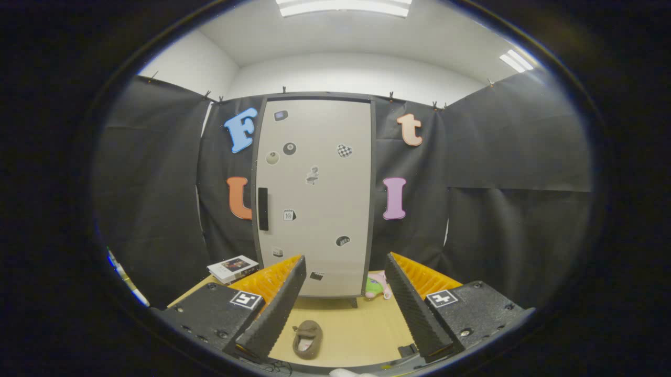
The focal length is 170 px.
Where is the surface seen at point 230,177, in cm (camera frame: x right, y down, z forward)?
(-80.7, -11.1, 105.1)

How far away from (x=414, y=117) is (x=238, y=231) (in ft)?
5.530

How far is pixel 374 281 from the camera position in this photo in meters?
0.704

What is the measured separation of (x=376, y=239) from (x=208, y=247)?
4.431 feet

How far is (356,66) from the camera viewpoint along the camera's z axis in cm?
119.0

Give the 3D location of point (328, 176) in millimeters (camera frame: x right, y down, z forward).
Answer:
(-37, -48, 515)

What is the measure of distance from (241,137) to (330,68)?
1106 millimetres

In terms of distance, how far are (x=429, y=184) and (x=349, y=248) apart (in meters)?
0.904

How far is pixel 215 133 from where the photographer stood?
1.006 meters

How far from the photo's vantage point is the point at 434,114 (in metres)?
1.127

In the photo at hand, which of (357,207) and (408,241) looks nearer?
(357,207)

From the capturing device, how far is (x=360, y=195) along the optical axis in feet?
1.721

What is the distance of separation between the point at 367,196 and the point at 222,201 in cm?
108.8

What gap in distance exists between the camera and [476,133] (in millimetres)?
801

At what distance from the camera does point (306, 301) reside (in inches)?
25.13

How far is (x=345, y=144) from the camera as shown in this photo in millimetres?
516

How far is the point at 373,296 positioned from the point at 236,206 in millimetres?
1089

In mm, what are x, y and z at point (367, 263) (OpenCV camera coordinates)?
(93, 294, 534)

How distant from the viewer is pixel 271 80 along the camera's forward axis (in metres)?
1.165

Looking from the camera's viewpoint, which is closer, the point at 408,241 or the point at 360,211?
the point at 360,211

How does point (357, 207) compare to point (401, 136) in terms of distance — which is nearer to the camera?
point (357, 207)
